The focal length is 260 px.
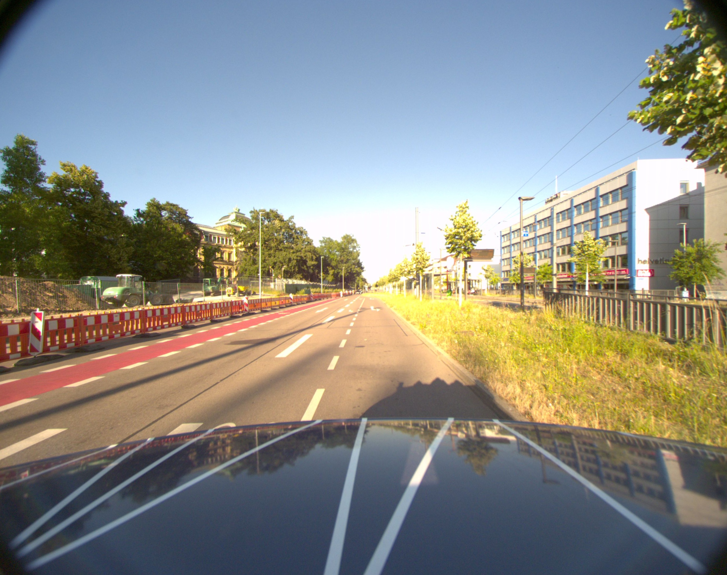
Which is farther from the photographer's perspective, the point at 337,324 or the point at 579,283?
the point at 579,283

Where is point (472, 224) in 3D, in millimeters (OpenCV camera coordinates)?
(5166, -3172, 12274)

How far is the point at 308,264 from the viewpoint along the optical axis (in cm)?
6809

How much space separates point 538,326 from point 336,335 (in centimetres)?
655

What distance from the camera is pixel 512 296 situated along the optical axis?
108ft

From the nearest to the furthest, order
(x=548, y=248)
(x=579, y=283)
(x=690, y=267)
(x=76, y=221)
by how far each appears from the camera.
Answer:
(x=690, y=267) → (x=76, y=221) → (x=579, y=283) → (x=548, y=248)

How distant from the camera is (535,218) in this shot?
187 feet

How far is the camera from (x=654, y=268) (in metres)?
35.7

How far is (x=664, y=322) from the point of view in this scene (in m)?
4.44

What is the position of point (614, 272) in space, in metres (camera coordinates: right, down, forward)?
(37.52, -2.72, 38.43)

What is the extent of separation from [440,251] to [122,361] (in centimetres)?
2031

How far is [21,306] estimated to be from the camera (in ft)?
43.7

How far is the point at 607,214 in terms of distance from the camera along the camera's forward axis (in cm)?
3981

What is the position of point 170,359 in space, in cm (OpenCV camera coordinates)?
(-519, 184, 681)

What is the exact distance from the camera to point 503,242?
71.5m

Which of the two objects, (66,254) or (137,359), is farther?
(66,254)

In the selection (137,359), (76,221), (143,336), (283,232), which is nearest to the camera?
(137,359)

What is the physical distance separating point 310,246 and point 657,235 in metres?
64.0

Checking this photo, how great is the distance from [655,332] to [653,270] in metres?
46.2

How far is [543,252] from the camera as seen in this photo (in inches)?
2161

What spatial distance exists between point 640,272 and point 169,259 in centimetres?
6875

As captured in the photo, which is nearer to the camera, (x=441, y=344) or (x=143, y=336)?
(x=441, y=344)

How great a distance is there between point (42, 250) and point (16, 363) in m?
35.0
